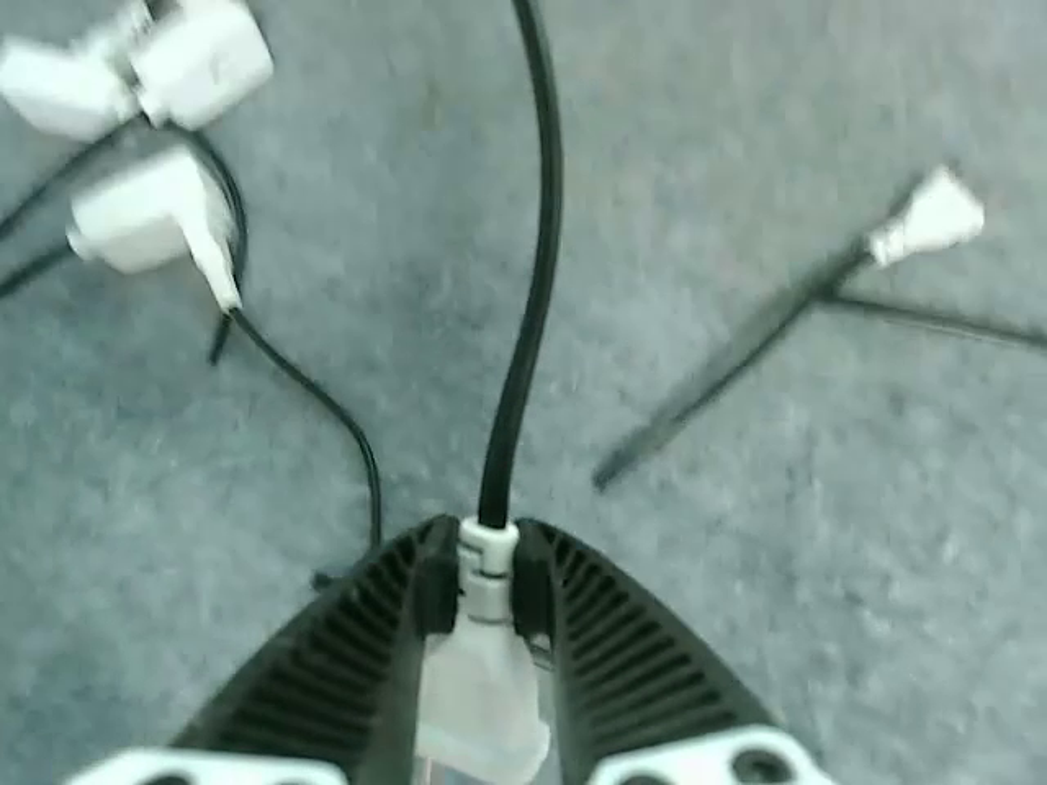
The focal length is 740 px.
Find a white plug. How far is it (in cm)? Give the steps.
Position in the image: (943, 216)
Edge pixels: (893, 264), (969, 190)
Apparent span = sqrt((969 - 893)^2 + (264 - 190)^2) = 106 px
Actual span ≈ 3.7 cm
Distance = focal length * actual span / apparent span = 740 * 3.7 / 106 = 25.8 cm
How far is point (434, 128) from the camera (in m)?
0.30
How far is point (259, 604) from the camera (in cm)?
25.2
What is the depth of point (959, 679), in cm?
22.5
